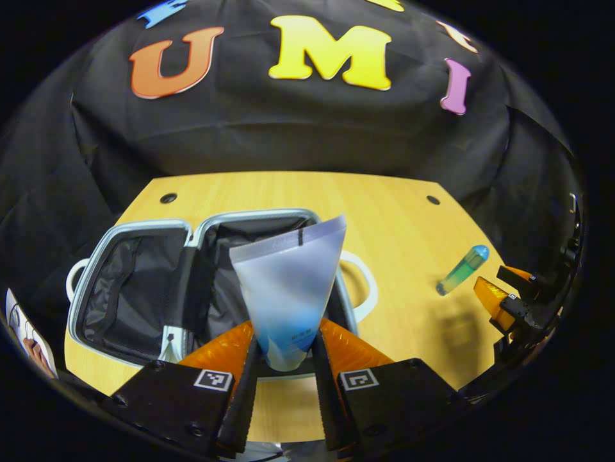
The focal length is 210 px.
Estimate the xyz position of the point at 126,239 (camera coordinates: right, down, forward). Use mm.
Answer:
(-359, 17, 286)

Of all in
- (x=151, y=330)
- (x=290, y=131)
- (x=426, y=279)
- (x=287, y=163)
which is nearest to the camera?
(x=151, y=330)

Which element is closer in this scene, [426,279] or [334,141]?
[426,279]

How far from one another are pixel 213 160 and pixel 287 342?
59.7 centimetres

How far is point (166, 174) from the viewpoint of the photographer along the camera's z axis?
1.705 feet

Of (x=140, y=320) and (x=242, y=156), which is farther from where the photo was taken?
(x=242, y=156)

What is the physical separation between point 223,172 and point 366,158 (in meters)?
0.456

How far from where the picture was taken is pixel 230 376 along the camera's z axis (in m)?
0.060

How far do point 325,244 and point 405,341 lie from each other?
30.7 cm

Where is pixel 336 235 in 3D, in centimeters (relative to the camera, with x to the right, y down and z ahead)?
(1.1, 0.2, 7.9)

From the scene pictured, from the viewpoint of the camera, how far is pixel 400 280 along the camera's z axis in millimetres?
351

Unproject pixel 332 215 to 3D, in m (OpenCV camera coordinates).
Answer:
(0.059, -0.040, 0.476)

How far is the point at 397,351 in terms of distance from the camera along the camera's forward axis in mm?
244

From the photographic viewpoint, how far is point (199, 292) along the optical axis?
246 millimetres

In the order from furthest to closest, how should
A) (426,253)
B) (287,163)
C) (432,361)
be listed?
(287,163)
(426,253)
(432,361)

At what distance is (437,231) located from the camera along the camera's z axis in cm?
46.8

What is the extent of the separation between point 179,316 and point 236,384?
7.29 inches

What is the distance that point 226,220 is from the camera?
0.338 meters

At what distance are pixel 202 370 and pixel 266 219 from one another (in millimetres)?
314

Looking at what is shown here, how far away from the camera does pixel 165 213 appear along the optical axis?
1.389 feet

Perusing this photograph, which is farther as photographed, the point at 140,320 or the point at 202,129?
the point at 202,129

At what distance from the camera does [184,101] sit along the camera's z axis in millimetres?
369

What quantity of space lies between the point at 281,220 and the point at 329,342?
285 mm
